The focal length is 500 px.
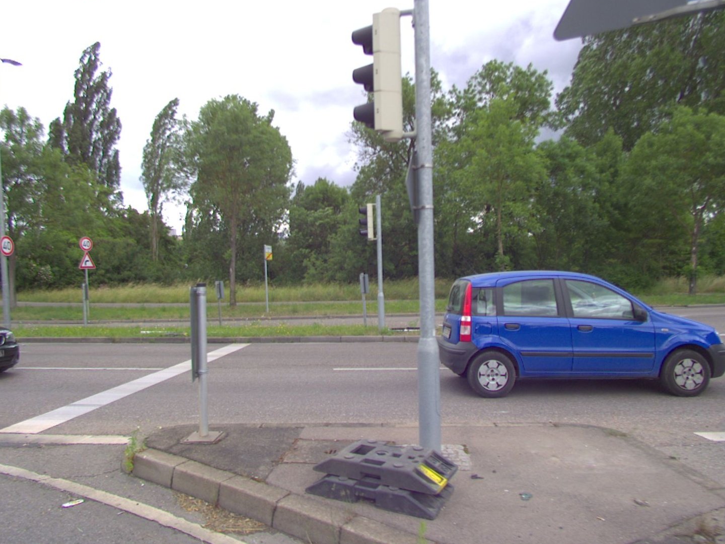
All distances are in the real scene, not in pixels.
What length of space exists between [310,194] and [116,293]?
22.0 metres

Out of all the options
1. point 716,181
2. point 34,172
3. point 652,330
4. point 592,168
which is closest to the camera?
point 652,330

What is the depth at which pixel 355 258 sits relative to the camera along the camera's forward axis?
34.1 meters

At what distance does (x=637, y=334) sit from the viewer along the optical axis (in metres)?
6.10

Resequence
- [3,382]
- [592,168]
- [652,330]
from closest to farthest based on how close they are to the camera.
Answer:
[652,330] < [3,382] < [592,168]

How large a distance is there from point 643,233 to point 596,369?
32.8 m

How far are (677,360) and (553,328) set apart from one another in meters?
1.48

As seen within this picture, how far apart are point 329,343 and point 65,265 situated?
116 feet

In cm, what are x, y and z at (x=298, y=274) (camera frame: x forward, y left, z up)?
(4950, 632, -28)

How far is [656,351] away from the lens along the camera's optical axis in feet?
20.7

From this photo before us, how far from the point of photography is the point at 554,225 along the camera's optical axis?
31.5 m

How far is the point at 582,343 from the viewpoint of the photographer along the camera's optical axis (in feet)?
19.9

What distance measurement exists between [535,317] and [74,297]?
3321 centimetres

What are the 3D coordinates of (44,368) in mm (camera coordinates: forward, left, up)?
(9146, 5978, -1758)

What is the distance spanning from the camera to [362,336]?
39.7ft

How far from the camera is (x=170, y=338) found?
1276cm

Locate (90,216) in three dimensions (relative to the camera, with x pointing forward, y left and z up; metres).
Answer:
(25.94, 14.38, 2.82)

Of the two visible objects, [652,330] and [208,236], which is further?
[208,236]

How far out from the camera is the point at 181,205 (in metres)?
22.5

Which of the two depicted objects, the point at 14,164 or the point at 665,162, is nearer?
the point at 14,164

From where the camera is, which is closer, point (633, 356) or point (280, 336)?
point (633, 356)

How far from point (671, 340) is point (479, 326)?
2.22 metres

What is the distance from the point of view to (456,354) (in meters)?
6.11
